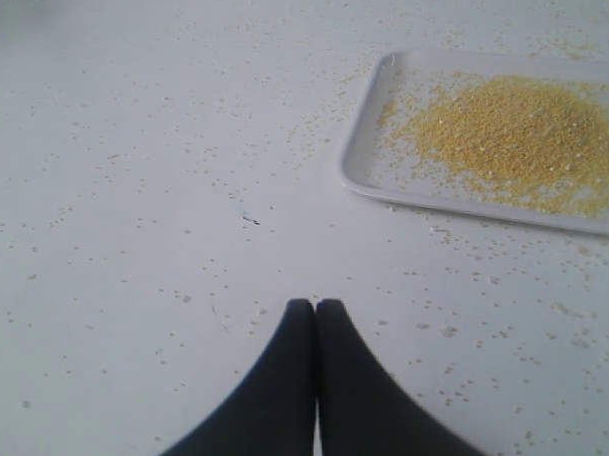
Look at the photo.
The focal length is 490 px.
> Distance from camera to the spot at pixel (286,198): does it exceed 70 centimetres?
no
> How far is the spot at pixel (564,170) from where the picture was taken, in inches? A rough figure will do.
approximately 13 inches
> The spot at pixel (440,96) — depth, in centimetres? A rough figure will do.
approximately 40 centimetres
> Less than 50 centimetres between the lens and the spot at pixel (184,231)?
yes
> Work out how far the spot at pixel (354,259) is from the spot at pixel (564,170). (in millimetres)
approximately 159 millimetres
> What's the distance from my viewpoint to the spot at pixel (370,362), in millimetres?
approximately 89 millimetres
